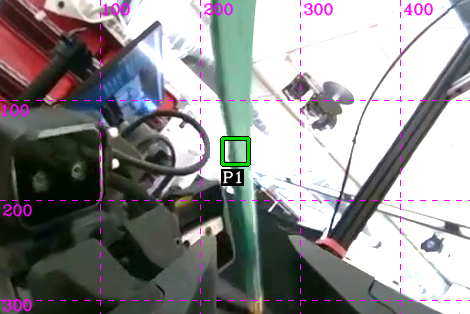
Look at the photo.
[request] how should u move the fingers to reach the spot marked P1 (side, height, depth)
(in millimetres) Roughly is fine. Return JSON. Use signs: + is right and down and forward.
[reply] {"right_mm": -6, "down_mm": -32, "forward_mm": -3}
